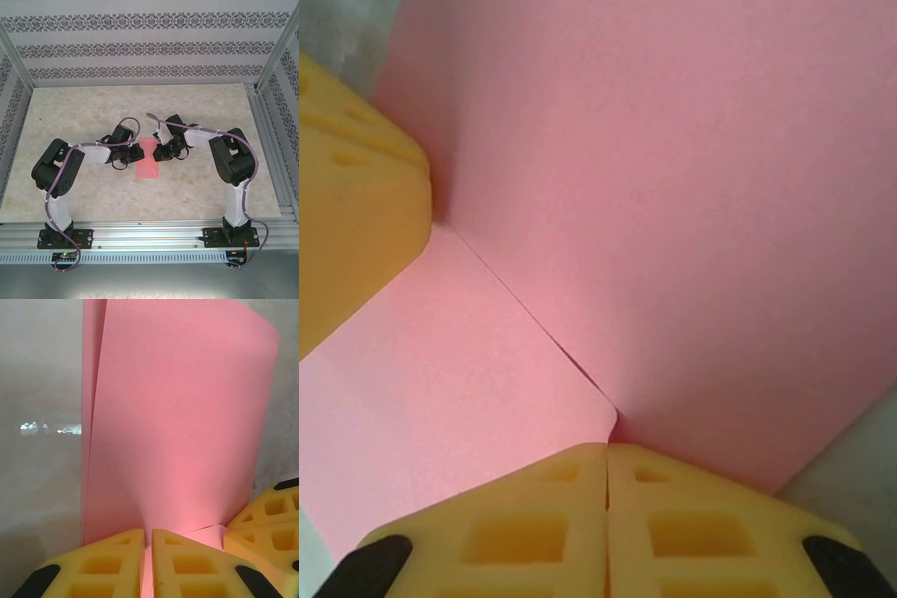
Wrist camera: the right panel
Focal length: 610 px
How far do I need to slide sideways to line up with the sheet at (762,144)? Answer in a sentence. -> The lateral move that lines the hand up with the sheet at (762,144) is 0.7 inches right.
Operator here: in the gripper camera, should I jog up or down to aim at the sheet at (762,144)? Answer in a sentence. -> The gripper, to aim squarely at the sheet at (762,144), must move in the image up.
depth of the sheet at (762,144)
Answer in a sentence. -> The picture puts the sheet at (762,144) at a depth of 2.8 inches.
